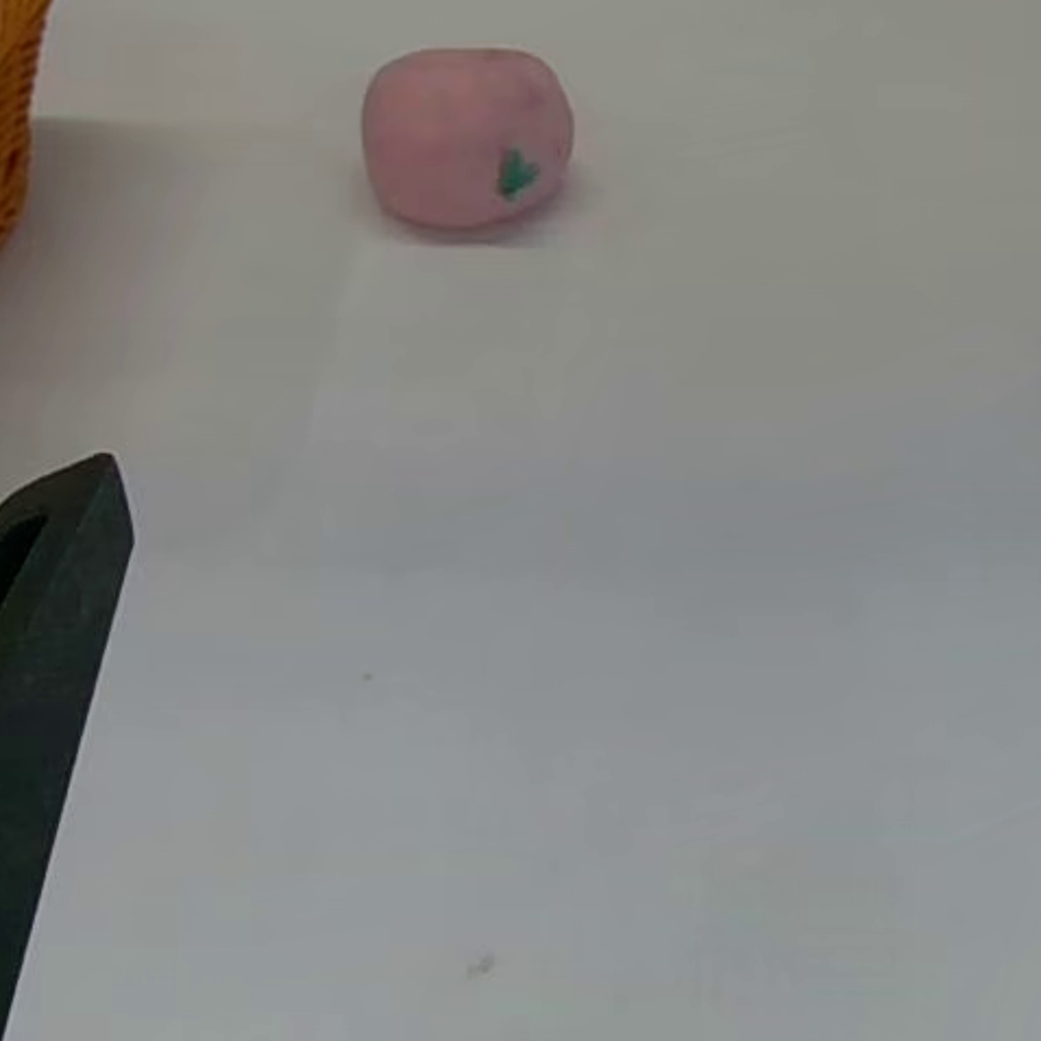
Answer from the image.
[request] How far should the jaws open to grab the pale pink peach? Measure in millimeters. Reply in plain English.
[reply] Somewhere near 61mm.
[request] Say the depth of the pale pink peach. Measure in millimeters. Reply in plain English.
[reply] Looks like 402mm.
